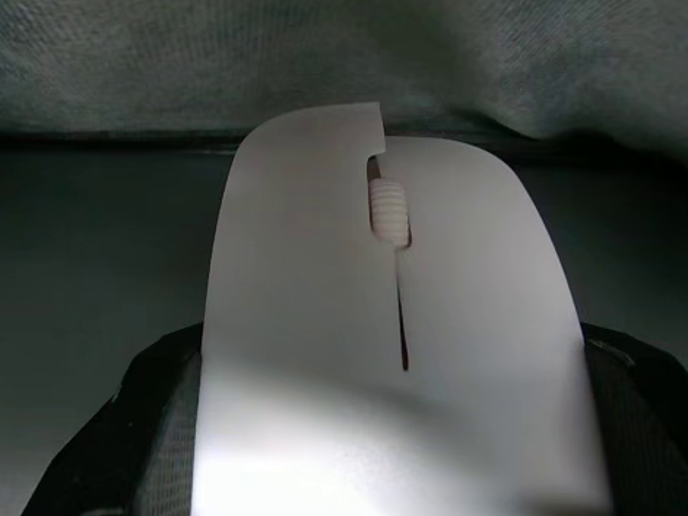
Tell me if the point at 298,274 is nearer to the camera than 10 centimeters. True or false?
True.
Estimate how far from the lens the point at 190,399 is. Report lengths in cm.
About 7.6 centimeters.
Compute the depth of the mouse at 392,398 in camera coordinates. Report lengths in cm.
About 7.6 centimeters.
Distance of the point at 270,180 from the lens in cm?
About 9.5 centimeters.
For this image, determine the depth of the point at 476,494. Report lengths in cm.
About 7.1 centimeters.
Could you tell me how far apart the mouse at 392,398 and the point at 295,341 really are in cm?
About 1.5 centimeters.
